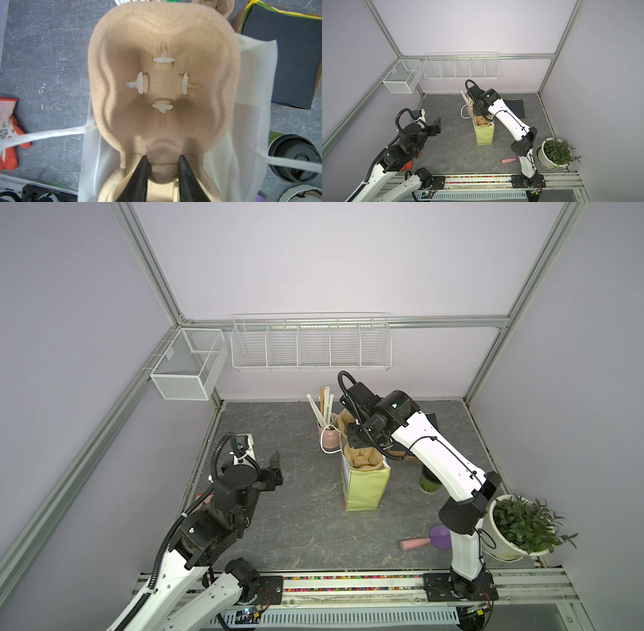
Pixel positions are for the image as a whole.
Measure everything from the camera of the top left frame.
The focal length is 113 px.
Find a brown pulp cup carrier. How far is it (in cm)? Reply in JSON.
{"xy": [163, 87], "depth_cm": 11.9}
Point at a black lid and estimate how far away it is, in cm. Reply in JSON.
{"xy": [294, 157], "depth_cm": 21.7}
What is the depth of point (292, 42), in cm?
27.8
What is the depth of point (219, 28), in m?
0.073
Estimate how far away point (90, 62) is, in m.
0.077
